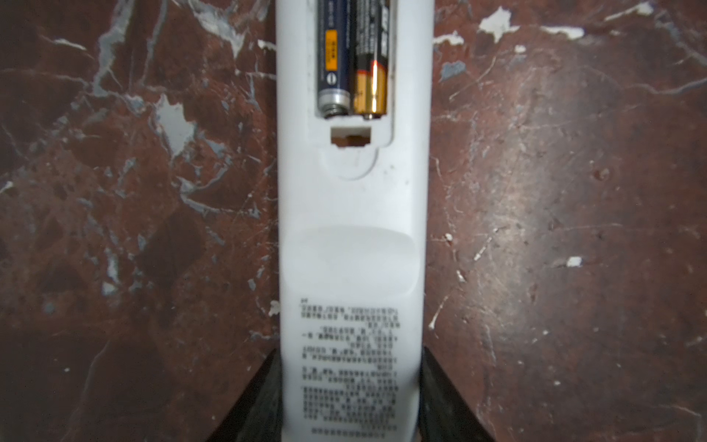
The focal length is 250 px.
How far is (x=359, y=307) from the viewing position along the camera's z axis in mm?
78

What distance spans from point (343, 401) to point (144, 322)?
0.296 feet

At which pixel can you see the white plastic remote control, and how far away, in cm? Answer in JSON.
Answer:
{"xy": [350, 249], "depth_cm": 7.6}

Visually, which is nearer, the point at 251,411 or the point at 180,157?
the point at 251,411

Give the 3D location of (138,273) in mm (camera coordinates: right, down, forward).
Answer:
(-90, 21, 104)

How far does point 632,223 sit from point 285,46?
0.426 ft

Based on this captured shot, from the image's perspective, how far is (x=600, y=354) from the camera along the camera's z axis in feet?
0.301

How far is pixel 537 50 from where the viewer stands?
85 millimetres

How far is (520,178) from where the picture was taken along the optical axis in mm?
89

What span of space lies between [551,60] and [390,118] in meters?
0.063

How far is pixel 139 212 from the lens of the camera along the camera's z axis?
0.102 metres

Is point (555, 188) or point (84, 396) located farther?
point (84, 396)

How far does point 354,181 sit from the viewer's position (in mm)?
74

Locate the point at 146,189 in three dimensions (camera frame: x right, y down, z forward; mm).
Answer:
(-84, -12, 101)

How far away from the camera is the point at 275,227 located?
0.321 ft

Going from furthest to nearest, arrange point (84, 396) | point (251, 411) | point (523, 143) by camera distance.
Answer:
point (84, 396)
point (523, 143)
point (251, 411)

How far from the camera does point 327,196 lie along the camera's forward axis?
0.075m

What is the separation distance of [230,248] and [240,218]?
1.2 centimetres
